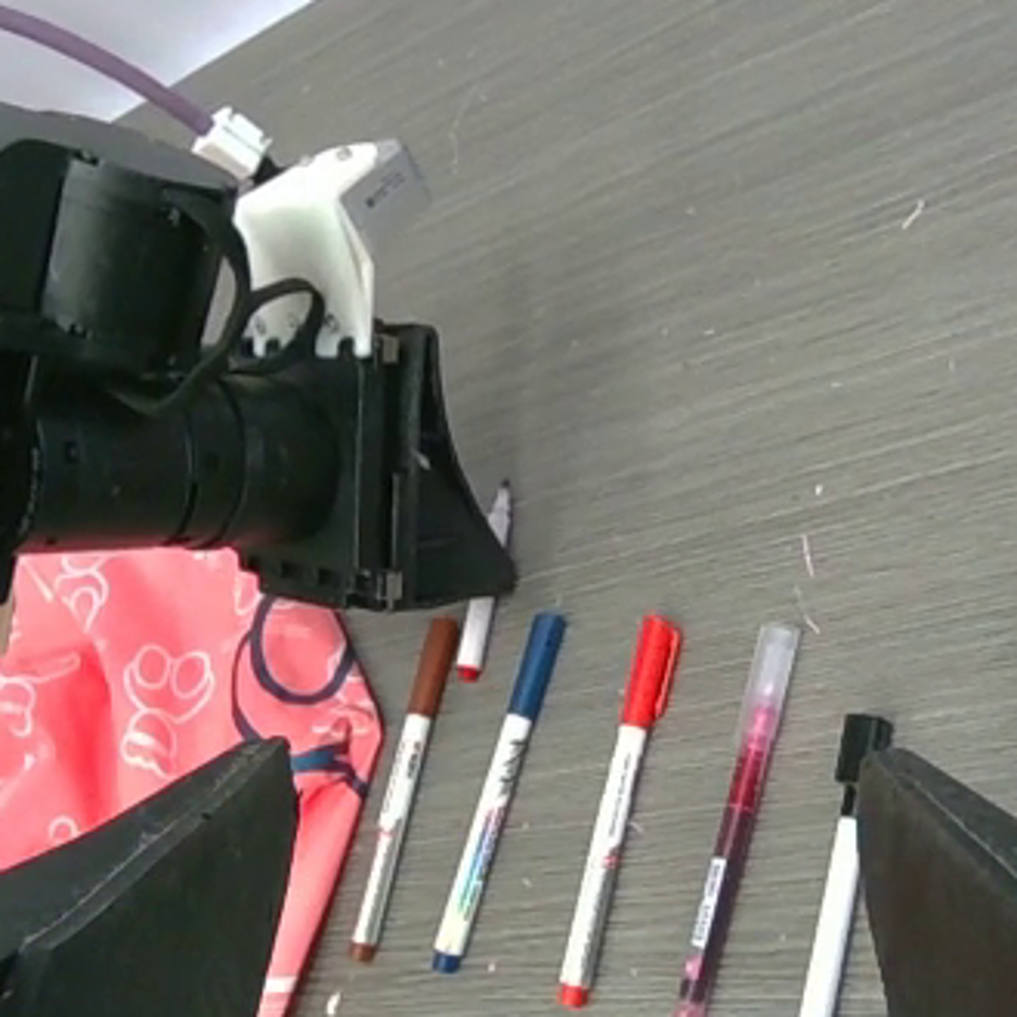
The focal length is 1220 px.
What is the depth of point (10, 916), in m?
0.09
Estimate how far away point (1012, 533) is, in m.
0.39
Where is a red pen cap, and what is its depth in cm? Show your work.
Location: (656, 647)
Edge pixels: (640, 725), (664, 619)
Apparent size = sqrt((664 - 640)^2 + (725 - 619)^2) = 109 px
True size: about 3.9 cm
Distance = focal length * true size / apparent size = 1220 * 3.9 / 109 = 43.7 cm
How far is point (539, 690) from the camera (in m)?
0.47
